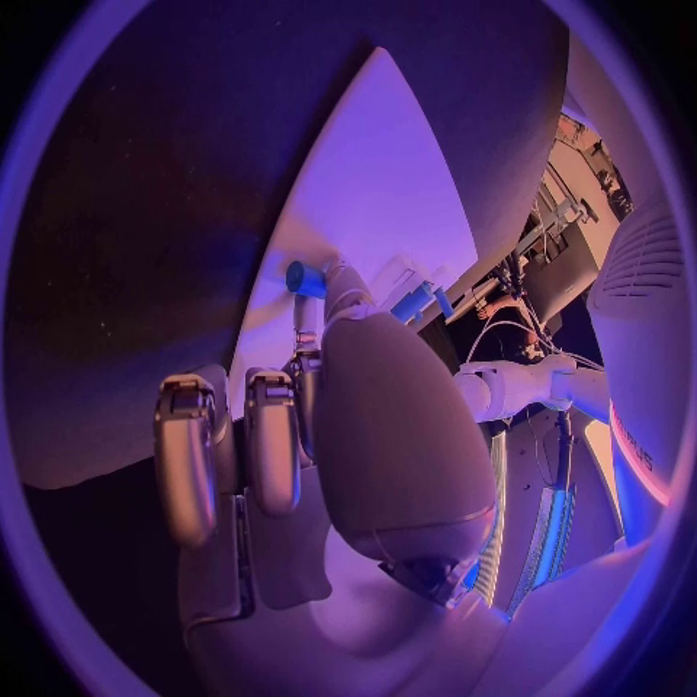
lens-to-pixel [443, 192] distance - 4.5 inches
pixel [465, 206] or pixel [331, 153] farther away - pixel [465, 206]
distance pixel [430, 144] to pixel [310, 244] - 3.2 inches
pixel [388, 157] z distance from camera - 3.0 inches
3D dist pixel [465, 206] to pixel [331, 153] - 5.9 inches
